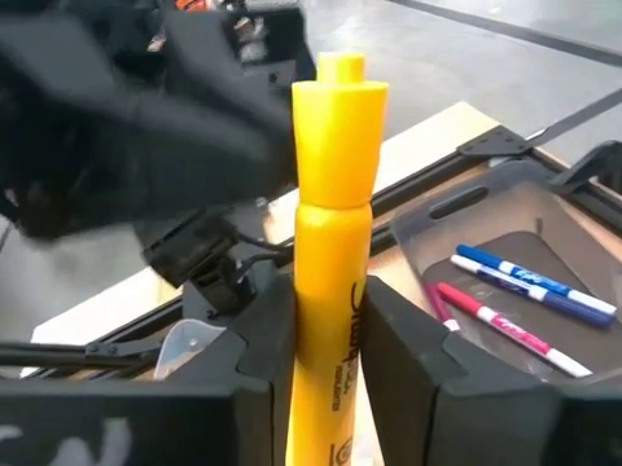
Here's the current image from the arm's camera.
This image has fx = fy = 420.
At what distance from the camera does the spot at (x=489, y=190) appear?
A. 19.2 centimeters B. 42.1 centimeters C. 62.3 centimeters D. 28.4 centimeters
B. 42.1 centimeters
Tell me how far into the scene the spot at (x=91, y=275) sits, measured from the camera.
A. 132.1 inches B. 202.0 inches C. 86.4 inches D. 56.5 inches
C. 86.4 inches
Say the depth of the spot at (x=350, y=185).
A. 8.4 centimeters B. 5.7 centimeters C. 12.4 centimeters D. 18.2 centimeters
A. 8.4 centimeters
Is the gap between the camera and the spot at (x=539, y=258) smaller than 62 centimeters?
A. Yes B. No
A. Yes
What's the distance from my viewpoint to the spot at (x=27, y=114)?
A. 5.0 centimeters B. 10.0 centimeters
B. 10.0 centimeters
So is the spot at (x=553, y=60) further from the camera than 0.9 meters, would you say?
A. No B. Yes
B. Yes
